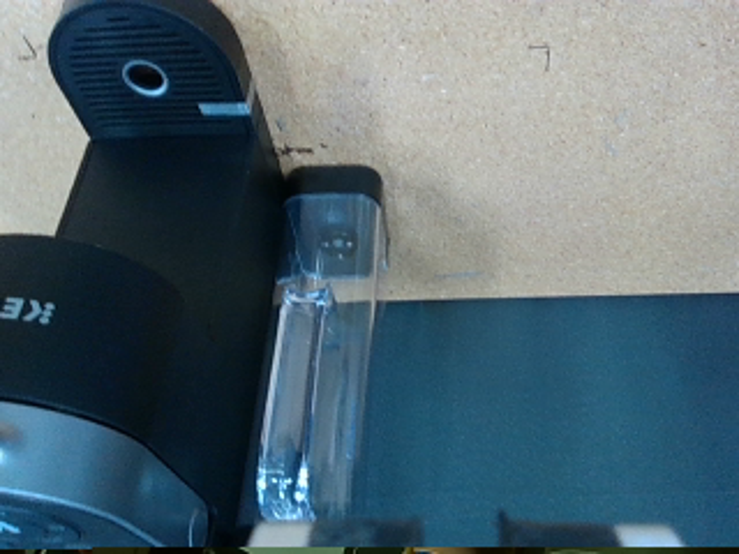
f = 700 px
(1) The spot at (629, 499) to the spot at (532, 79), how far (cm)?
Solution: A string stretched from the spot at (629, 499) to the spot at (532, 79) would measure 35.8 cm.
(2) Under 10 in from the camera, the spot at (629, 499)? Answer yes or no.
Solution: no
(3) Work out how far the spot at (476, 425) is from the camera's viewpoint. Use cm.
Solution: The z-distance from the camera to the spot at (476, 425) is 64.4 cm.
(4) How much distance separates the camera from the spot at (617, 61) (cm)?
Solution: The distance between the lens and the spot at (617, 61) is 46.0 cm.
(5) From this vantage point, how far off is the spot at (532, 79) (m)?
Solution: From where the picture was taken, the spot at (532, 79) is about 0.476 m away.
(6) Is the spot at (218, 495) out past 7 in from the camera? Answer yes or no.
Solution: yes
